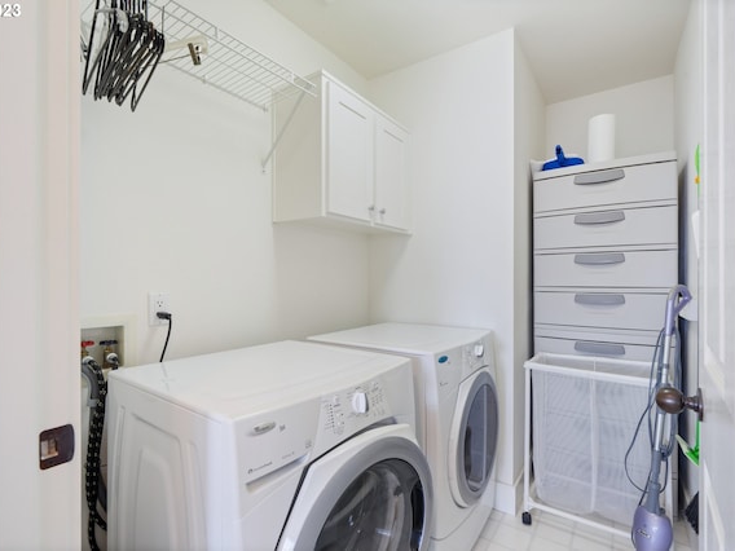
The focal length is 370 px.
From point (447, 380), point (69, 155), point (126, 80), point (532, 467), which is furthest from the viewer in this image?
point (532, 467)

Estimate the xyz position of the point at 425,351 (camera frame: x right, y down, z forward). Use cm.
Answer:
(22, 29, 143)

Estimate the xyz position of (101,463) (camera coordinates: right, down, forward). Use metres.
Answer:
(-0.88, 0.63, 1.26)

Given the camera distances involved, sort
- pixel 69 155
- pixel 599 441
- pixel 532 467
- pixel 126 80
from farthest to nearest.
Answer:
pixel 532 467, pixel 599 441, pixel 126 80, pixel 69 155

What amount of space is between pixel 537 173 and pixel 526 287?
0.68 m

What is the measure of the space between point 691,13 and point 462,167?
1274 mm

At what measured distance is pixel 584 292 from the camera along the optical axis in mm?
2023

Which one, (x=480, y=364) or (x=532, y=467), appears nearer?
(x=480, y=364)

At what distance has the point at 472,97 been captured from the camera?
216cm

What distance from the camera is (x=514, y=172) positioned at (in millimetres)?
2014

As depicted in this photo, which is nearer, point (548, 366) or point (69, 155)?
point (69, 155)

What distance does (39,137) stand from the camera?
1.80ft

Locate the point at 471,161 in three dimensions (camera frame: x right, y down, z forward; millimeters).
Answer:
(613, -669, 2163)

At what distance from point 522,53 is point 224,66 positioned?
5.57 feet

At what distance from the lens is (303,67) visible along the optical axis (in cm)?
205

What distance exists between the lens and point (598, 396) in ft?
5.74

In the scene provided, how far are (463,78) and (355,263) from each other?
1297 mm

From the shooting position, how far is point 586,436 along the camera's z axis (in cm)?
177

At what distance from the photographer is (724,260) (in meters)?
0.52

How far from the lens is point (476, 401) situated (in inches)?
66.8

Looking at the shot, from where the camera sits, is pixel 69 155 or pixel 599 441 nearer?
pixel 69 155

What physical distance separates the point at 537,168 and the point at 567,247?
1.76ft

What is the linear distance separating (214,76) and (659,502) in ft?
8.55
